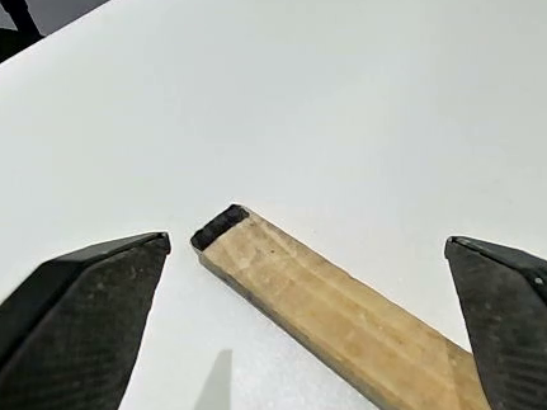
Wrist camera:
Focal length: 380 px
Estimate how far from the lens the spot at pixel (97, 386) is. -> 7.3 centimetres
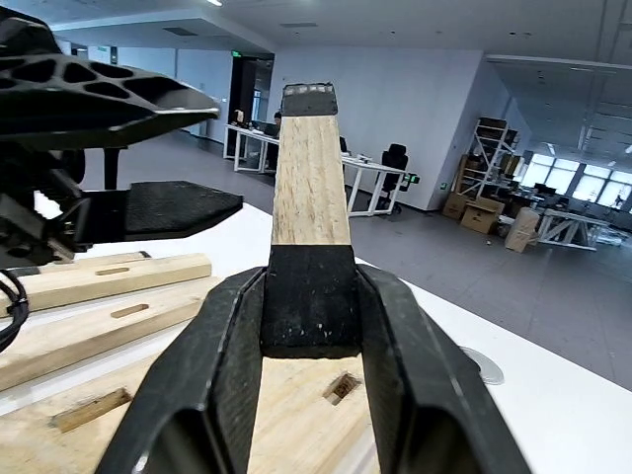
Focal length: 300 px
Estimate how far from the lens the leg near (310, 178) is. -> 12.0 centimetres
